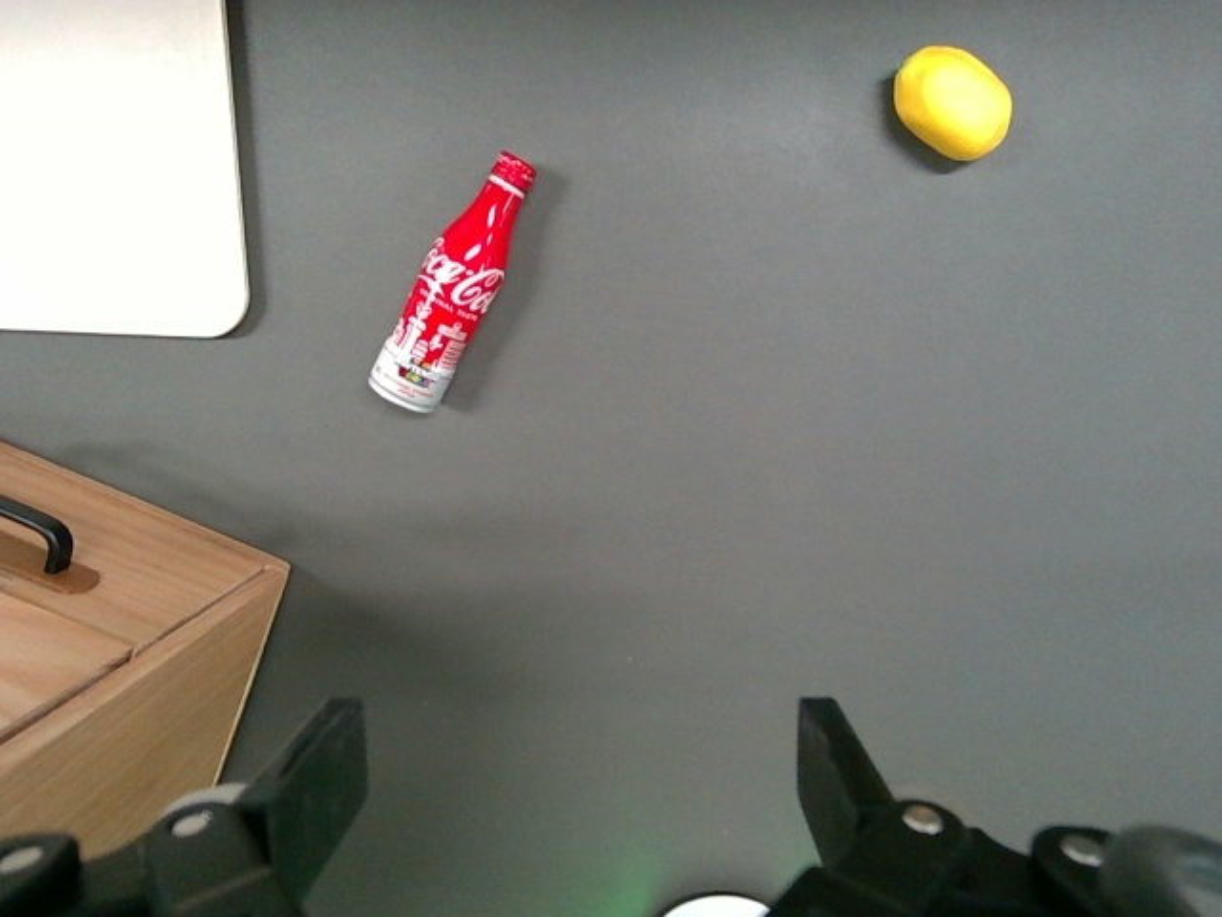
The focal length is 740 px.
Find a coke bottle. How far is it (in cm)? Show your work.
Position in the image: (451, 293)
Endpoints: (397, 404), (519, 160)
Size in pixels = √((519 - 397)² + (404 - 160)²) = 273 px
True size ≈ 18.5 cm
Depth = focal length × true size / size in pixels = 740 × 18.5 / 273 = 50.1 cm
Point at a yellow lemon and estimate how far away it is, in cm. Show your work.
Position in the image: (953, 102)
Endpoints: (901, 63), (1004, 140)
Size in pixels = √((1004 - 901)² + (140 - 63)²) = 129 px
True size ≈ 8.3 cm
Depth = focal length × true size / size in pixels = 740 × 8.3 / 129 = 47.6 cm
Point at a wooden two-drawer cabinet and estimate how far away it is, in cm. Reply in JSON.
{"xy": [115, 650], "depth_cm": 42.3}
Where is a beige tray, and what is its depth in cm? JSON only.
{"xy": [115, 172], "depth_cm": 53.5}
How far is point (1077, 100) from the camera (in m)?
0.496
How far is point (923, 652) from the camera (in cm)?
58.9
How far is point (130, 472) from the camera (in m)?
0.586
